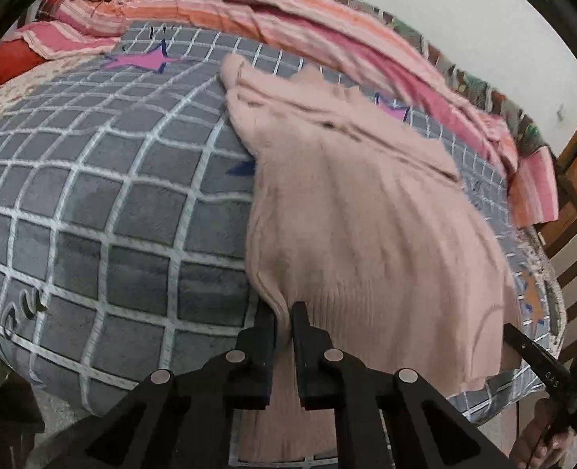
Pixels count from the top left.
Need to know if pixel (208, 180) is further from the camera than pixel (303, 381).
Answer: Yes
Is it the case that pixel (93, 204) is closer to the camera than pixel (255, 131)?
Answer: Yes
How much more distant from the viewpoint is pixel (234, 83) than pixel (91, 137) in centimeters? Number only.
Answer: 10.7
